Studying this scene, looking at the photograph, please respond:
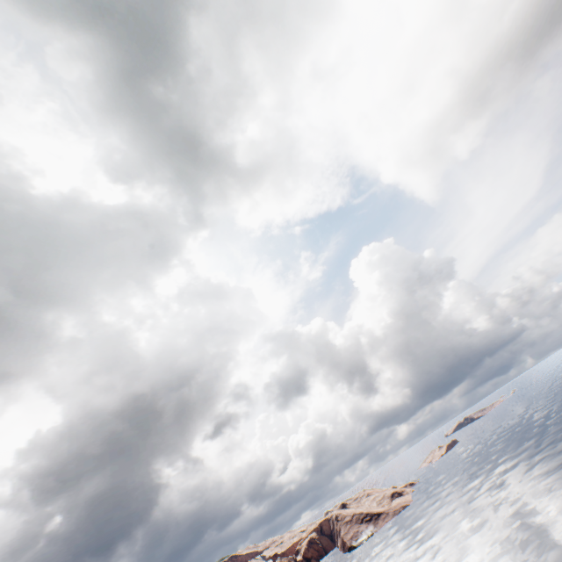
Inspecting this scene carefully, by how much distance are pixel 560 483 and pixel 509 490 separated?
14.2 m

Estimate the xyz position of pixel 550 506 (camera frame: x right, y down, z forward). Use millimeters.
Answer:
(43491, 36396, 45406)

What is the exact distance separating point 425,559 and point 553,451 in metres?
38.9

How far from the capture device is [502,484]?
66.0 meters

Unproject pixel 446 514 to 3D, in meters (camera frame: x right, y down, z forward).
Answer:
(42.01, 59.17, 71.31)

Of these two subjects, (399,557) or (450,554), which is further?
(399,557)

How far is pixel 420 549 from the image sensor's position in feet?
202

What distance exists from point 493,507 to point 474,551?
15.6 metres

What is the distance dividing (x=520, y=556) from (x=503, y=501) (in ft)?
76.8

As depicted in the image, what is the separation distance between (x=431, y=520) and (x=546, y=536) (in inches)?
1754

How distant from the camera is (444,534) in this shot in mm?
60844

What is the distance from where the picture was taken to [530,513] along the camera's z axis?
155ft

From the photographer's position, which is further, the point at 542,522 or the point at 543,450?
the point at 543,450

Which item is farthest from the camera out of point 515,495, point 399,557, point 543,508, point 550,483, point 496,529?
point 399,557

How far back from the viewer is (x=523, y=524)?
4525 cm

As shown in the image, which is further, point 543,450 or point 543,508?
point 543,450

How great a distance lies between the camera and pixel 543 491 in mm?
51188

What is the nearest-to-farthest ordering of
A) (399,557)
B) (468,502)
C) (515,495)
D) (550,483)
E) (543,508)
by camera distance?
(543,508) < (550,483) < (515,495) < (399,557) < (468,502)

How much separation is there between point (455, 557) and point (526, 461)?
36.9m

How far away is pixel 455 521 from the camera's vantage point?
63812 millimetres

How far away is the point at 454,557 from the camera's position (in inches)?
1951

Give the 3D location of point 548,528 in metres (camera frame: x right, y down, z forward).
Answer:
(38.57, 35.65, 40.53)

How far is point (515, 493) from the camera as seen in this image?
57.8 meters
